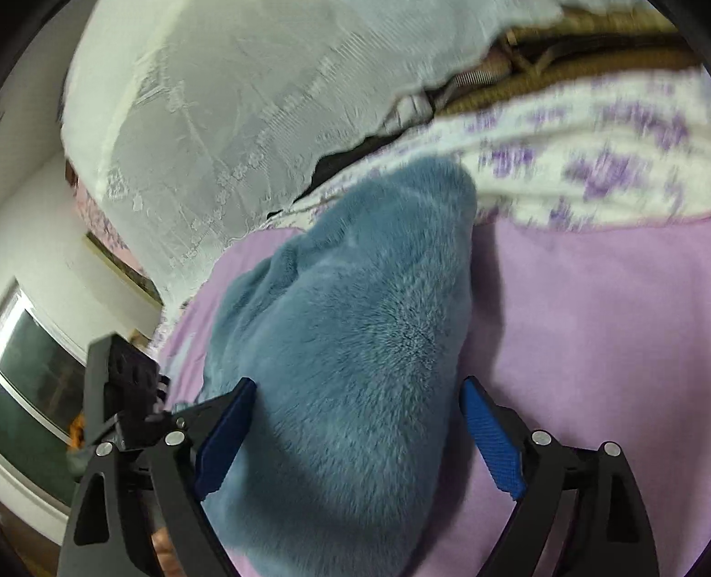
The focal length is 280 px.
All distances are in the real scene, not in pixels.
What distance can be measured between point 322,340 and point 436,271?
59 millimetres

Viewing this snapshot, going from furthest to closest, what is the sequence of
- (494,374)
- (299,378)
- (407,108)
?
1. (407,108)
2. (494,374)
3. (299,378)

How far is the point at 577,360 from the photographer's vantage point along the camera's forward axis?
0.328 feet

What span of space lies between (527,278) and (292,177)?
581 mm

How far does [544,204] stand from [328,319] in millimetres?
180

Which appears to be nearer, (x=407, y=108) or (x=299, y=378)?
(x=299, y=378)

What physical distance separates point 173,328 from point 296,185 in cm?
64.6

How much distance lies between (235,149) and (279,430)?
664 mm

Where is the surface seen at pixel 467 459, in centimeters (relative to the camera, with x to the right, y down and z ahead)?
(5.1, 7.7, 10.3)

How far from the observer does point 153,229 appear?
2.618ft

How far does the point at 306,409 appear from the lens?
0.318 ft

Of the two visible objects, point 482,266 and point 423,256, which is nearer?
point 423,256

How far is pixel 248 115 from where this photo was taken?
0.50 metres

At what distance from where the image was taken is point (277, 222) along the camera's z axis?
0.56 metres

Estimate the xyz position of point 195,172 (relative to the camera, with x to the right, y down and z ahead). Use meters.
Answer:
(-0.433, -0.319, 0.627)

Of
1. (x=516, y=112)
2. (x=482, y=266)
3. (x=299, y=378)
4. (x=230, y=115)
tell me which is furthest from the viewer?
(x=230, y=115)

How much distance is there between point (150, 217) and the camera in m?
0.76

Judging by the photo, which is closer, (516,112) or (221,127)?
(516,112)

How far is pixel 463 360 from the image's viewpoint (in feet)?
0.47

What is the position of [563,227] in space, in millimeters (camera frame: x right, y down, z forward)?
(141, -44, 150)

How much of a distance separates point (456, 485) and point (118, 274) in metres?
2.00

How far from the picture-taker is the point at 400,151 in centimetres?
35.5

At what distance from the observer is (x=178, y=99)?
1.524ft
